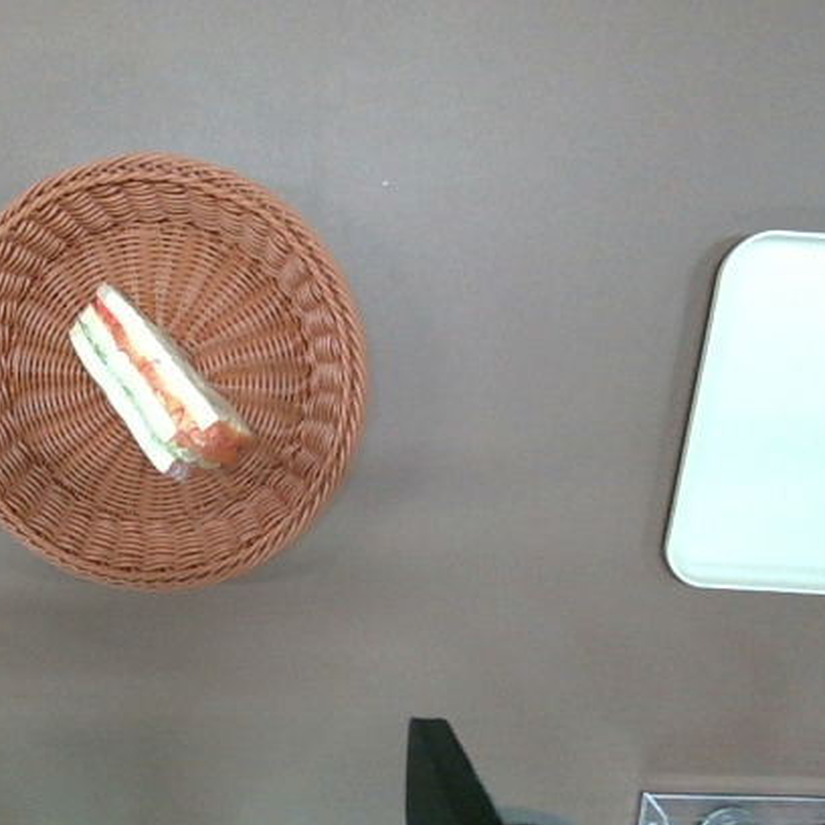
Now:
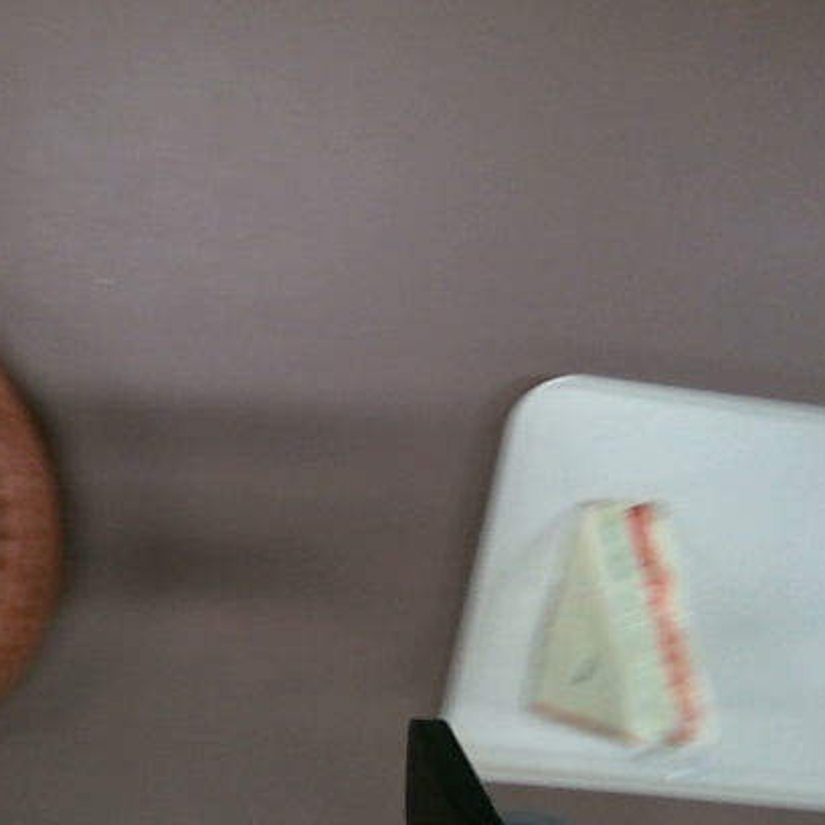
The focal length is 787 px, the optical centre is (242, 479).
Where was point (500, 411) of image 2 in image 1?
[711, 266]
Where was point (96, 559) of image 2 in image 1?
[377, 412]
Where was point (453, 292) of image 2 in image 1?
[669, 168]
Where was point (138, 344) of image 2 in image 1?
[411, 231]
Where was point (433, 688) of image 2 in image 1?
[657, 512]
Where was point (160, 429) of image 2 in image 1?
[429, 300]
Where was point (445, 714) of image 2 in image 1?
[669, 534]
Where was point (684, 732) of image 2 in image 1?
out of view
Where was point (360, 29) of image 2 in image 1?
out of view
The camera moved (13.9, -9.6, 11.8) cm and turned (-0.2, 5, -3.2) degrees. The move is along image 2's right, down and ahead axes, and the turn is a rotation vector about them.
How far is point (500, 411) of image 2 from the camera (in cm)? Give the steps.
In image 1: (711, 266)
Lens distortion: small
Corrected for the turn = (711, 266) rotated by (0.2, -5, 3.2) degrees = (633, 296)
Disparity in x = 633 - 500 = 133 px
Pixels from centre = 633 - 242 = 391 px
Depth = (focal length * move right - pixels from centre * move ahead) / disparity = (787 * 13.9 - 391 * 11.8) / 133 = (10939.3 - 4613.8) / 133 = 6325.5 / 133 = 47.6 cm
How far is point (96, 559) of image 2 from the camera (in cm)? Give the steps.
In image 1: (377, 412)
Lens distortion: small
Corrected for the turn = (377, 412) rotated by (0.2, -5, 3.2) degrees = (311, 416)
Disparity in x = 311 - 96 = 215 px
Pixels from centre = 311 - 242 = 69 px
Depth = (focal length * move right - pixels from centre * move ahead) / disparity = (787 * 13.9 - 69 * 11.8) / 215 = (10939.3 - 814.2) / 215 = 10125.1 / 215 = 47.1 cm
